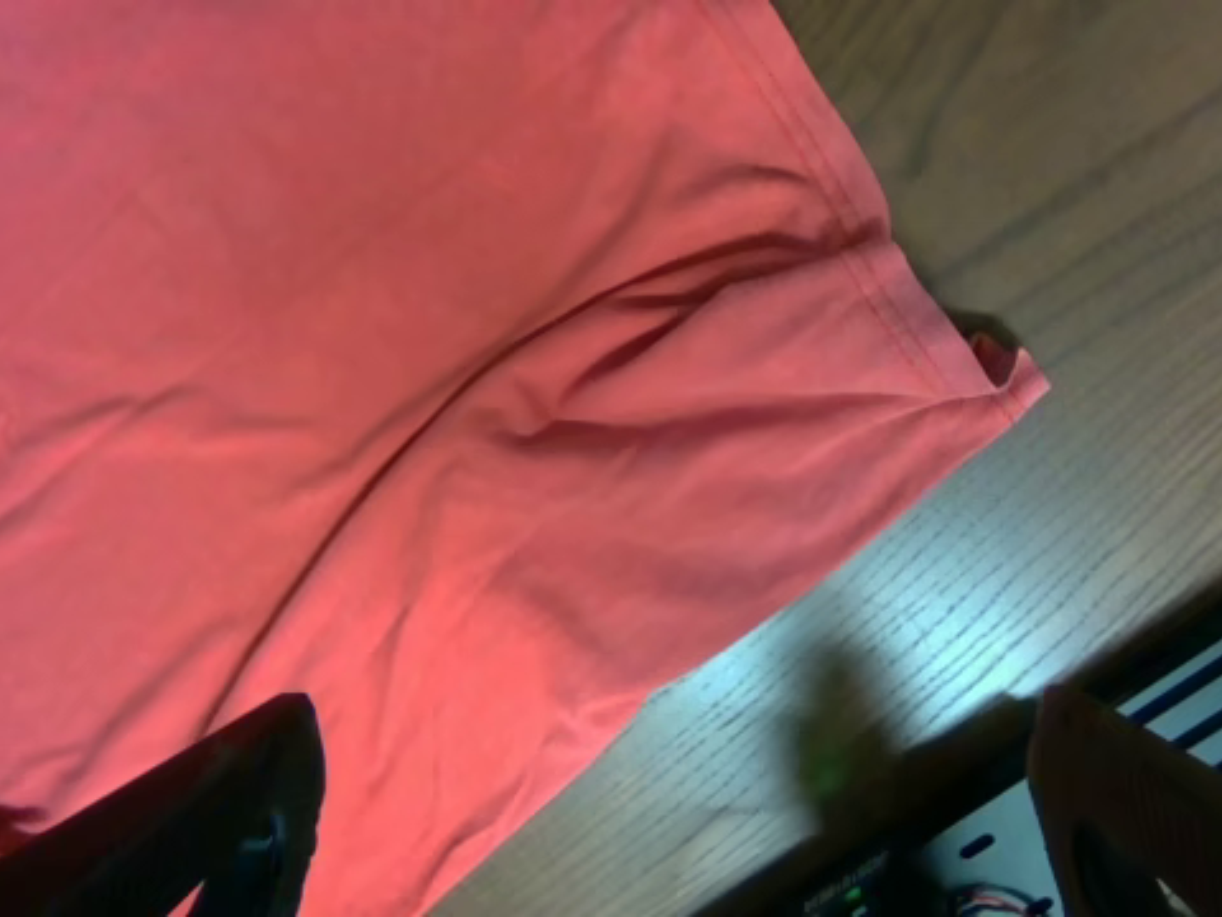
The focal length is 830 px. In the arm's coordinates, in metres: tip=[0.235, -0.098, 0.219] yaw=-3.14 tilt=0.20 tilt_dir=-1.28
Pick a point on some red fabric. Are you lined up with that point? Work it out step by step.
Red fabric: pixel (418, 368)
Spot straight below the gripper: (707, 406)
Error right in the image ≈ -0.113 m
Error up in the image ≈ 0.012 m
Image right, in the arm's axes = (cos(yaw), sin(yaw)) = (cos(-3.14), sin(-3.14)) = (-1.000, -0.002)
Image up, in the arm's axes = (-sin(yaw), cos(yaw)) = (0.002, -1.000)
Move = error right · image right + error up · image up = -0.113 · (-1.000, -0.002) + 0.012 · (0.002, -1.000) = (0.113, -0.012) m
Goal = tip + move = (0.235, -0.098) + (0.113, -0.012) = (0.348, -0.110) m
Length of the move = √(0.113² + (-0.012)²) = 0.114 m
Lined up (within 0.02 m)? 0.114 ≥ 0.02, so no
